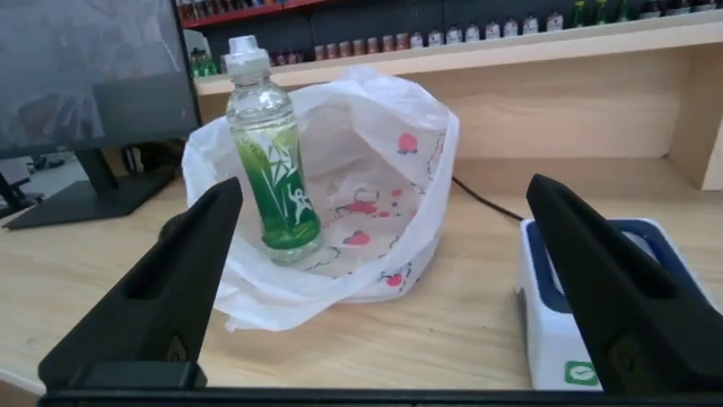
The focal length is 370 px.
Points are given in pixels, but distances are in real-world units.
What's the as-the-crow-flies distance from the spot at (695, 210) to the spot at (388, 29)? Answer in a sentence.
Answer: Going straight from the spot at (695, 210) to the spot at (388, 29) covers 177.9 cm.
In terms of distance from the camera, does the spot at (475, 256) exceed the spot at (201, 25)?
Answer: no
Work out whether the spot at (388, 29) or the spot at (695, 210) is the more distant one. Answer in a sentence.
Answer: In terms of distance to the camera, between the spot at (388, 29) and the spot at (695, 210) the larger belongs to the spot at (388, 29).
